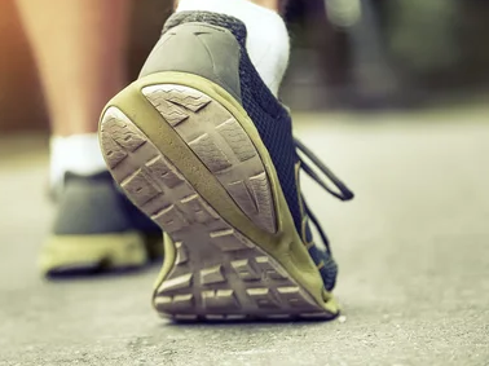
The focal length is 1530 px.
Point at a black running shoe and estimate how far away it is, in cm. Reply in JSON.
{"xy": [219, 180], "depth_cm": 90.1}
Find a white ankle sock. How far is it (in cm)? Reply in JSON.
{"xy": [256, 26], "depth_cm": 95.9}
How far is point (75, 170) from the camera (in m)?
1.246
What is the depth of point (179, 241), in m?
0.945
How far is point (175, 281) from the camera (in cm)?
96.1
